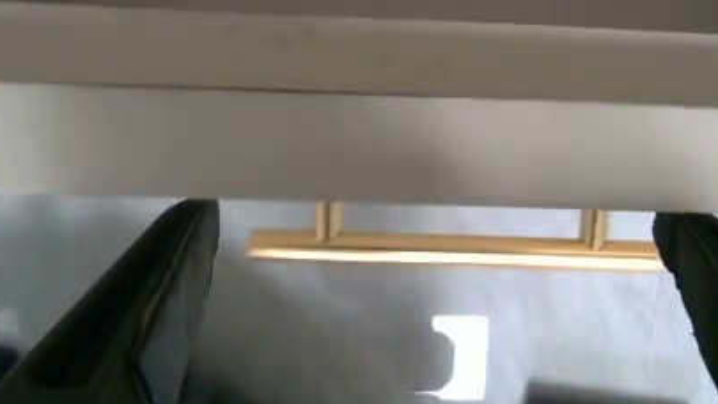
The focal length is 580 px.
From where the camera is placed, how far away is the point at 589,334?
2.259 feet

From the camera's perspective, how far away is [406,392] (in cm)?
70.0

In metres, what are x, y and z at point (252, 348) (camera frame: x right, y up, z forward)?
(-0.127, -0.176, 0.696)

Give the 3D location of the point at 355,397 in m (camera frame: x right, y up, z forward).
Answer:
(-0.004, -0.241, 0.701)

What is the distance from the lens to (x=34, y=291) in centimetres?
73.0

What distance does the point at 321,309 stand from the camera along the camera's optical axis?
2.258ft

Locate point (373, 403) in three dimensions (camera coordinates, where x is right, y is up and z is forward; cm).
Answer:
(1.8, -24.9, 70.2)

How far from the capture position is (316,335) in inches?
27.24

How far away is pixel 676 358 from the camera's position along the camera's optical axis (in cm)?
69.1

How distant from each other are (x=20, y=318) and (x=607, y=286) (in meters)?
0.725

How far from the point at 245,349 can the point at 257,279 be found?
89 millimetres

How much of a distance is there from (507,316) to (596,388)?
15.3 cm

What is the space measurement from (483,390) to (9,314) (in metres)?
0.595

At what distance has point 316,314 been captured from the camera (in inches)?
27.12

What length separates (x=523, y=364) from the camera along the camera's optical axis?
27.33 inches

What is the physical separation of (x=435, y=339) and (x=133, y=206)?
394 millimetres

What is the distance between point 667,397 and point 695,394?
0.038m

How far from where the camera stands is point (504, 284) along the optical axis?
683 mm
